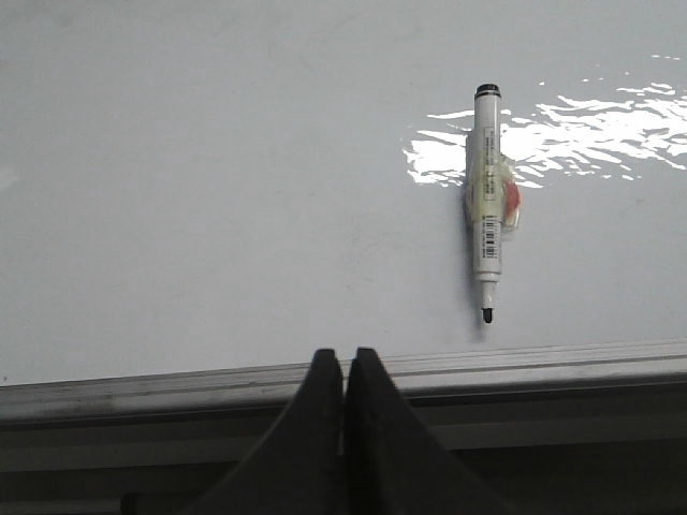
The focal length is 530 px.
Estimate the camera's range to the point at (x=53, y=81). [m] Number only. 0.37
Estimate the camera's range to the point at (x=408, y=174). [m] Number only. 0.33
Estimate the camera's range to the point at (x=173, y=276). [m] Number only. 0.32
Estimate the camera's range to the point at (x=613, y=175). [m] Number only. 0.32
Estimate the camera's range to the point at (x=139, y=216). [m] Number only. 0.33
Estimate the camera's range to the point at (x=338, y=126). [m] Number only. 0.34
